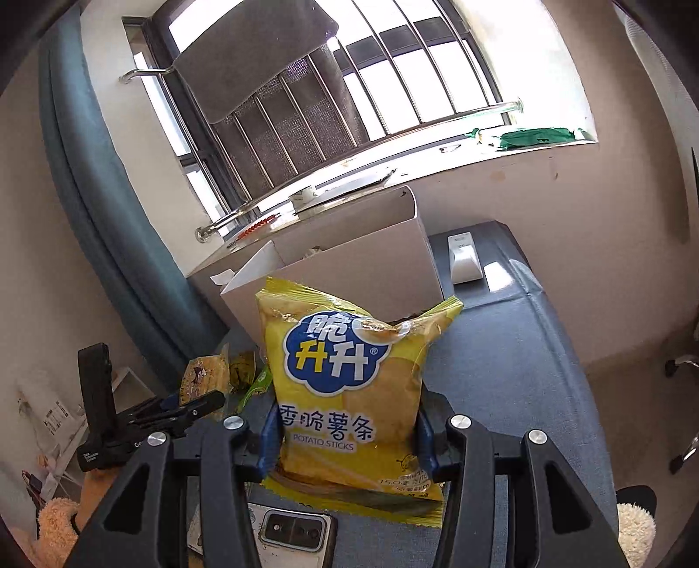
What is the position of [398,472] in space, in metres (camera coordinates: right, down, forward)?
(0.020, 0.062, 0.082)

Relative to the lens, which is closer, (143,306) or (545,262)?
(545,262)

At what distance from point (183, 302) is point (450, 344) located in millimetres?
745

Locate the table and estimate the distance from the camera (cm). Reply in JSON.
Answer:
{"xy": [503, 385], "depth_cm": 19.7}

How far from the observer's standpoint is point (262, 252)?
0.484m

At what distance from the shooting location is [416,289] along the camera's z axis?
309 mm

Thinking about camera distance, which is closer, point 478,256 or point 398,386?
point 398,386

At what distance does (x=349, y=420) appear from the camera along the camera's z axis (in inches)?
3.41

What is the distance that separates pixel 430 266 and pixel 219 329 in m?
0.750

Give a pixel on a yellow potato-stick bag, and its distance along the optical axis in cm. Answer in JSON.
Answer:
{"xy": [350, 385], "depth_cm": 9.0}

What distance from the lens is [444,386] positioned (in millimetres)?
228

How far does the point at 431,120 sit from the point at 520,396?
86.2 centimetres

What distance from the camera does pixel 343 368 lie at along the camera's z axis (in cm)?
9.2

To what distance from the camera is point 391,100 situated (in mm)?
701

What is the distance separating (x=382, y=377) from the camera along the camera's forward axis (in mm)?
89

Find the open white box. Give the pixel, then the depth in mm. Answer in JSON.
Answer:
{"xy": [371, 267], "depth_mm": 299}

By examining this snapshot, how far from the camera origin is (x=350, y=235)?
482 mm

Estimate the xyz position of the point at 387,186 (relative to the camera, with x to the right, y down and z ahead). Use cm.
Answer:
(8.6, -23.2, 49.8)

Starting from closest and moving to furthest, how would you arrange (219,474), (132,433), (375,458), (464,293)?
(219,474)
(375,458)
(132,433)
(464,293)

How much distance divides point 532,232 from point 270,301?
0.542m
